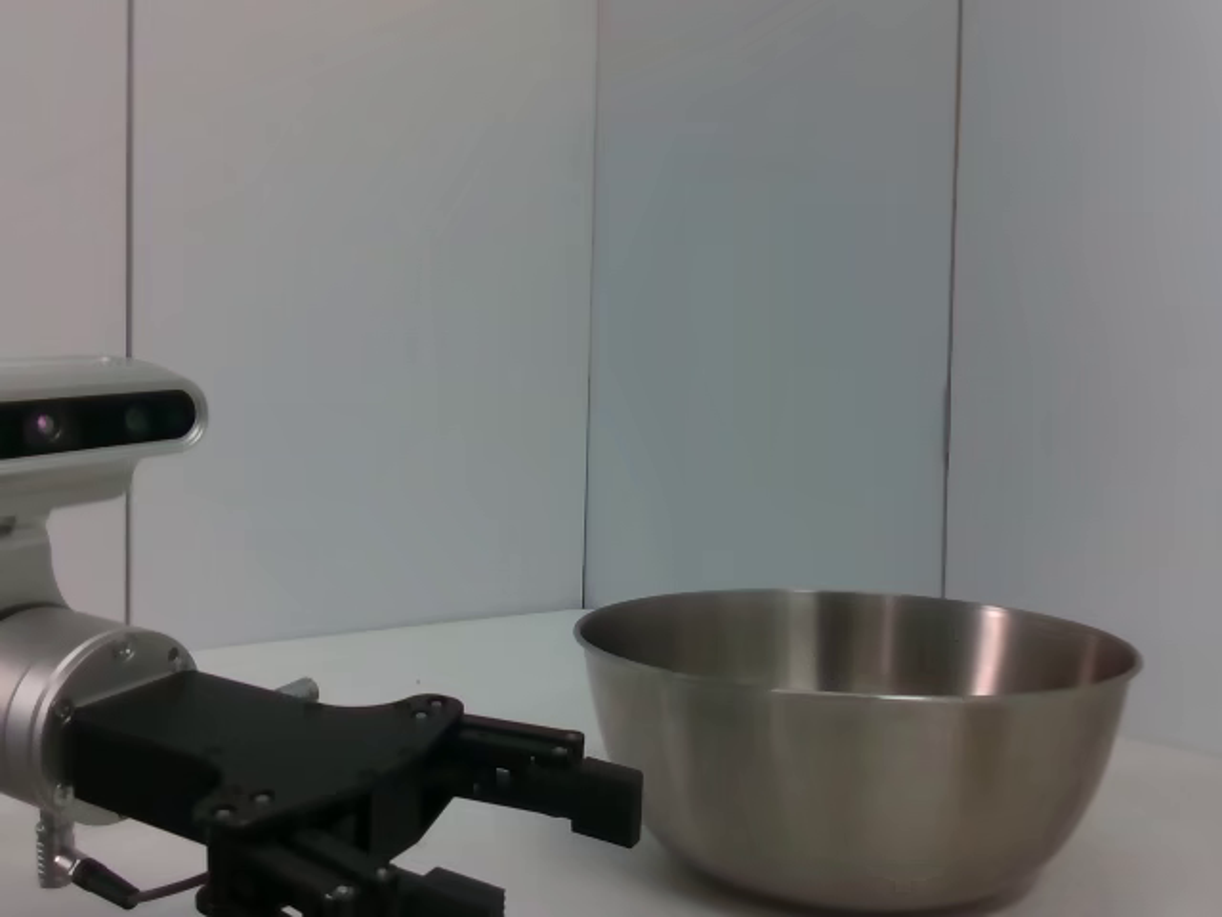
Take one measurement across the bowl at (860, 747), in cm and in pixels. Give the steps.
Actual size ≈ 18.0 cm
Edge pixels: (604, 739), (1105, 764)
Size in the image = √((1105 − 604)² + (764 − 739)²) = 502 px
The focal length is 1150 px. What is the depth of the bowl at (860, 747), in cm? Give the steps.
Distance = focal length × actual size / size in the image = 1150 × 18.0 / 502 = 41.2 cm
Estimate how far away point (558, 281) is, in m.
1.035
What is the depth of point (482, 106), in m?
0.967
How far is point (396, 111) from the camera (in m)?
0.922
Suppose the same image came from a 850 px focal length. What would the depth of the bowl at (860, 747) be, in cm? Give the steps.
Distance = focal length × actual size / size in the image = 850 × 18.0 / 502 = 30.5 cm
